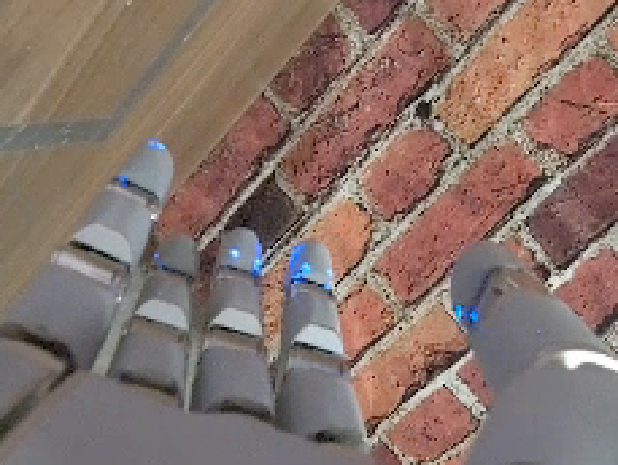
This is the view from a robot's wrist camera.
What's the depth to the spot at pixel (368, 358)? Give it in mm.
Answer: 638 millimeters
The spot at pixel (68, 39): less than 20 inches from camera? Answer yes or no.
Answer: yes
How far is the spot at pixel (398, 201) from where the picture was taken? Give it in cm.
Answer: 60.3 centimeters
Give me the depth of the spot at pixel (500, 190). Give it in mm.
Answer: 579 millimeters
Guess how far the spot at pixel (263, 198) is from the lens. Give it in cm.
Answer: 63.2 centimeters
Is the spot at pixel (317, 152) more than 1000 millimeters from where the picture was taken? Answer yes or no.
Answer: no
